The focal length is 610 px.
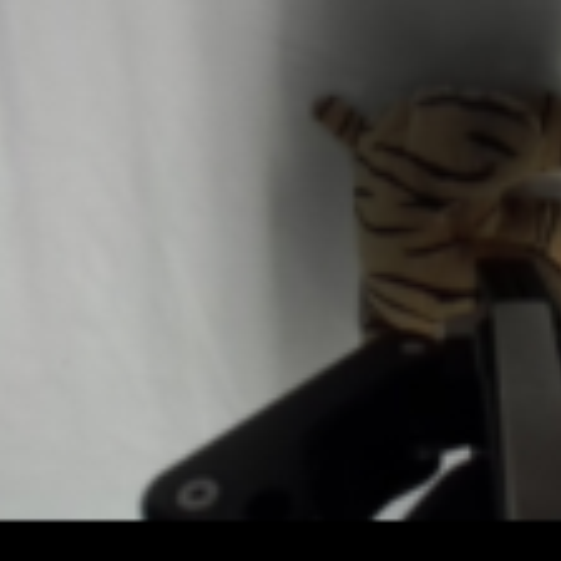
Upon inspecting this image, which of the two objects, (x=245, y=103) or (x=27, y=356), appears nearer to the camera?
(x=245, y=103)

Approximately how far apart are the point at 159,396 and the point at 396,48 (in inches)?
7.33

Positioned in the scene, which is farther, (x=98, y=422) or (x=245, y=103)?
(x=98, y=422)

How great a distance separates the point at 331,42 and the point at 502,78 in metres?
0.069

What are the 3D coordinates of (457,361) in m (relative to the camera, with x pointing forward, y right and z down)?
(0.109, 0.032, 0.015)

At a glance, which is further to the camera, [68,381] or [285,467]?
[68,381]

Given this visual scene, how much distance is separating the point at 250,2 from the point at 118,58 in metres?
0.055

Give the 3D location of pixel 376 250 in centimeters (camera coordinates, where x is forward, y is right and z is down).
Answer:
(20.8, 3.3, -1.0)

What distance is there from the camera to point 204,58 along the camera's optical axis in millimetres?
237

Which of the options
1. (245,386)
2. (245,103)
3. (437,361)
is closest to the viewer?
(437,361)

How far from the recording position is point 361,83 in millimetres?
233

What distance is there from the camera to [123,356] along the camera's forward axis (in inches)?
11.49

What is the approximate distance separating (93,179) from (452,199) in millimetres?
151

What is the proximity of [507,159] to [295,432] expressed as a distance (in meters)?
0.115

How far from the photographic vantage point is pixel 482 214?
0.631 feet

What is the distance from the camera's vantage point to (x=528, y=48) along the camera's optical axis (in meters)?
0.219

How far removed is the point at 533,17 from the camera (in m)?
0.214

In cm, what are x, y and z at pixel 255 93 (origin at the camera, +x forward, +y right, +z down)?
(24.0, -1.0, -7.4)

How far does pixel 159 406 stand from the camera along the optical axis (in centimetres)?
30.0

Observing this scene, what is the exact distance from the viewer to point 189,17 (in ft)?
0.762

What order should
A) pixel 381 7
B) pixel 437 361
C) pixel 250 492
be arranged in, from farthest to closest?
1. pixel 381 7
2. pixel 437 361
3. pixel 250 492

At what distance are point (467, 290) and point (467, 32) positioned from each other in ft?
0.337

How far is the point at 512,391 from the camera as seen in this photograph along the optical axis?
90 mm
